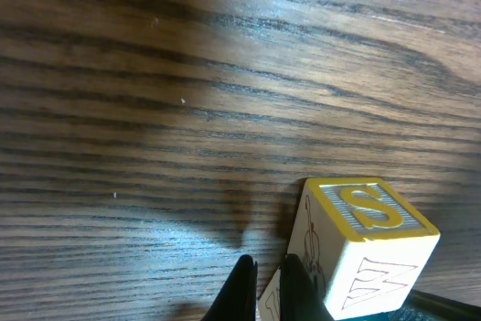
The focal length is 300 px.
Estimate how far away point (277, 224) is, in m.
0.102
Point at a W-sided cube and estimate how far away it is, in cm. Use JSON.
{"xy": [364, 240], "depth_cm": 7.2}
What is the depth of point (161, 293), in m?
0.104
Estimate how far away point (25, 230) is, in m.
0.080
